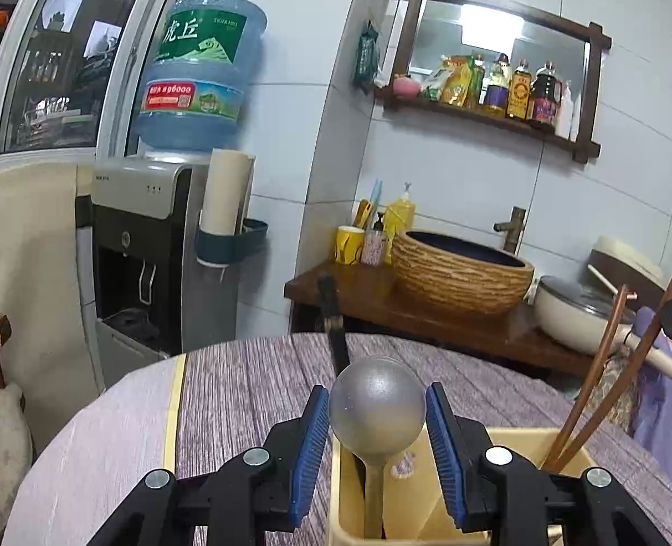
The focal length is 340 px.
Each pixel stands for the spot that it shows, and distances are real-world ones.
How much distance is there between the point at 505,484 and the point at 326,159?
2.779 ft

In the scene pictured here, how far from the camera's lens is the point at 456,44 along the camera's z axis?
92.2 centimetres

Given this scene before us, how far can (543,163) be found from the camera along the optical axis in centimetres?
91.9

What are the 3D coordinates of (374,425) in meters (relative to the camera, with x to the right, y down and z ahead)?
(0.012, 0.050, 0.103)

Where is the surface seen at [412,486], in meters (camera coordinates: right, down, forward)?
(0.039, 0.116, 0.156)

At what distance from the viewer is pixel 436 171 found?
104.4cm

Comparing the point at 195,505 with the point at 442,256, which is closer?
the point at 195,505

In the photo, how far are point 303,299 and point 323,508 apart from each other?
0.558 m

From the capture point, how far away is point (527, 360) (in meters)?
0.630

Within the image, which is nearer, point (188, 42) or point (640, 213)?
point (188, 42)

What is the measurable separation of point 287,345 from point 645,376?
2.552 feet

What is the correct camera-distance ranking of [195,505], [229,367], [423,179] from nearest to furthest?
[195,505] → [229,367] → [423,179]

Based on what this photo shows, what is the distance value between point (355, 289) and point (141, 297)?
50.9cm

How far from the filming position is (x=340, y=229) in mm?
1010

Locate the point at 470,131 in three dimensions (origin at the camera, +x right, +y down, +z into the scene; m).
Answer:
(0.421, -0.473, 0.978)

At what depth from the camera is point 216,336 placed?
846mm

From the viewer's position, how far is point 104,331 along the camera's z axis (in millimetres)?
729

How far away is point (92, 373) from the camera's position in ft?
2.494

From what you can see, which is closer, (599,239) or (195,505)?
(195,505)

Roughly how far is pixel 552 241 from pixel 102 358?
1420mm

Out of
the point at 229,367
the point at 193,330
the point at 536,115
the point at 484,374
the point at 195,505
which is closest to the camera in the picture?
the point at 195,505

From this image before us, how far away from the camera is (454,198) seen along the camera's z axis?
104.5 cm

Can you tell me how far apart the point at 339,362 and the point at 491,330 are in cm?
65.0
